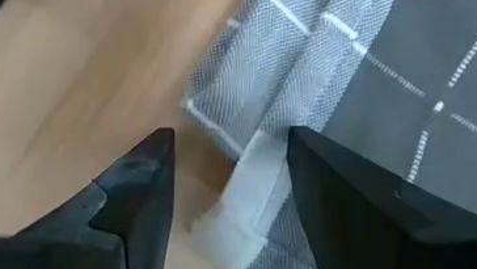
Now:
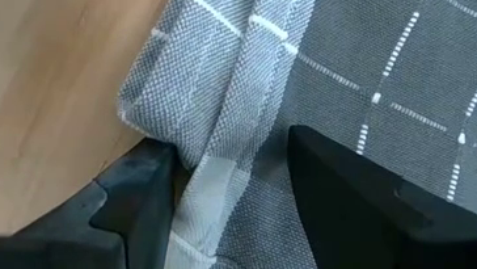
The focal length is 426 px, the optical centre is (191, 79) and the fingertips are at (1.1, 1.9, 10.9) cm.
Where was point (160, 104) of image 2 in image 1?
[227, 89]
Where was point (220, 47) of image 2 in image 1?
[284, 42]
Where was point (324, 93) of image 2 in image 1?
[387, 95]
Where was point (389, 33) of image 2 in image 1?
[460, 45]
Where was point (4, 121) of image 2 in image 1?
[82, 89]
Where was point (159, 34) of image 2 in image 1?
[235, 24]
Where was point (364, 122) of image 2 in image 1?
[425, 129]
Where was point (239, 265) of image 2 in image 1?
[288, 252]
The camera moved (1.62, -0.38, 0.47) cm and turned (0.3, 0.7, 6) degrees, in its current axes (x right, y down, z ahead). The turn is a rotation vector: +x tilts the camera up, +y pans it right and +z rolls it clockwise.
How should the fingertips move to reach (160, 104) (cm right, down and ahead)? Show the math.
In image 1: (227, 89)
Lens distortion: small
Corrected for the turn = (227, 89) rotated by (-0.3, -0.7, -6) degrees = (223, 88)
Parallax in x = 223 - 160 = 63 px
Pixels from centre = 223 - 191 = 32 px
Depth = (focal length · move right - pixels from centre · move ahead) / parallax = (426 · 1.62 - 32 · 0.47) / 63 = (690.12 - 15.04) / 63 = 675.08 / 63 = 10.7 cm
Right of the camera = (x - centre x) · depth / focal length = (160 - 191) · 10.7 / 426 = -0.8 cm
Down from the camera = (y - centre y) · depth / focal length = (104 - 79) · 10.7 / 426 = 0.6 cm
From the fingertips = (right, down, depth) - fingertips = (-0.8, 0.6, 10.7) - (1.1, 1.9, 10.9) = (-1.9, -1.3, -0.2) cm
Would the fingertips close on that exact spot? maybe
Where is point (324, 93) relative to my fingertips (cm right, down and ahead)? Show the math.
In image 1: (387, 95)
Lens distortion: small
Corrected for the turn = (387, 95) rotated by (-0.3, -0.7, -6) degrees = (381, 77)
Parallax in x = 381 - 324 = 57 px
Pixels from centre = 381 - 191 = 190 px
Depth = (focal length · move right - pixels from centre · move ahead) / parallax = (426 · 1.62 - 190 · 0.47) / 57 = (690.12 - 89.3) / 57 = 600.82 / 57 = 10.5 cm
Right of the camera = (x - centre x) · depth / focal length = (324 - 191) · 10.5 / 426 = 3.3 cm
Down from the camera = (y - centre y) · depth / focal length = (93 - 79) · 10.5 / 426 = 0.3 cm
From the fingertips = (right, down, depth) - fingertips = (3.3, 0.3, 10.5) - (1.1, 1.9, 10.9) = (2.2, -1.6, -0.4) cm
Would the fingertips close on that exact spot? maybe
